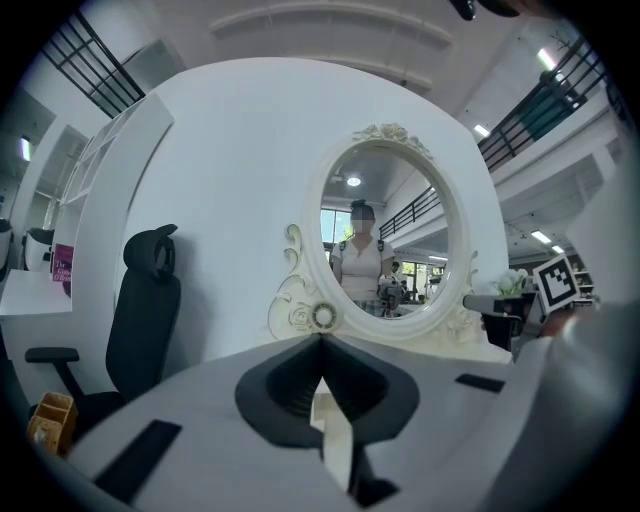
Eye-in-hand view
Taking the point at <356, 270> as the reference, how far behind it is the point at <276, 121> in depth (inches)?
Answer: 3.2 in
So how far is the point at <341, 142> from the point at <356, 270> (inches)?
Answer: 16.2 in
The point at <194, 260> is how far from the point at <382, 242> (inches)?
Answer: 23.6 in
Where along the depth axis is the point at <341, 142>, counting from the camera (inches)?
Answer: 16.5 in
